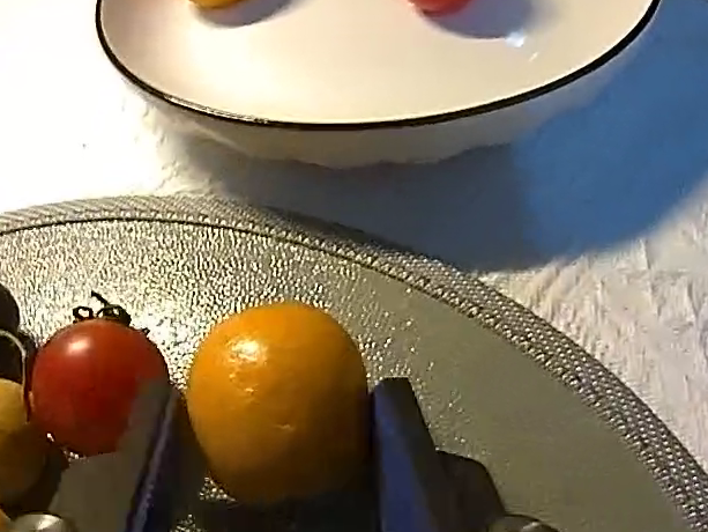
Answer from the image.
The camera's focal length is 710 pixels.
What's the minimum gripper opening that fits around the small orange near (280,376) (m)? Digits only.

0.030

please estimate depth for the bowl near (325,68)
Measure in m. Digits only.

0.208

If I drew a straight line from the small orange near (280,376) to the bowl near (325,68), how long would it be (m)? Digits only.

0.120

